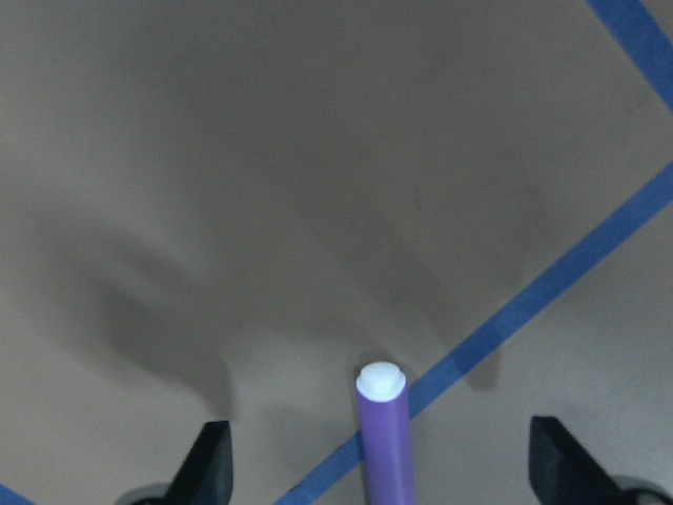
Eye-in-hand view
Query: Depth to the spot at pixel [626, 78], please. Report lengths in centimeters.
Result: About 13.1 centimeters
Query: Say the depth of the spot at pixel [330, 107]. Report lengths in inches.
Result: About 5.1 inches
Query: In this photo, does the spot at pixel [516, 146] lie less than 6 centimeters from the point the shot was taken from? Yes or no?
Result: No
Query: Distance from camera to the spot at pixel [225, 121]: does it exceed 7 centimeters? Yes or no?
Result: Yes
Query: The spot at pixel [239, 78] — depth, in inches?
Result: About 5.0 inches
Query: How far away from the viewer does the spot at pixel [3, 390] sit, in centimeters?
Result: About 15.4 centimeters
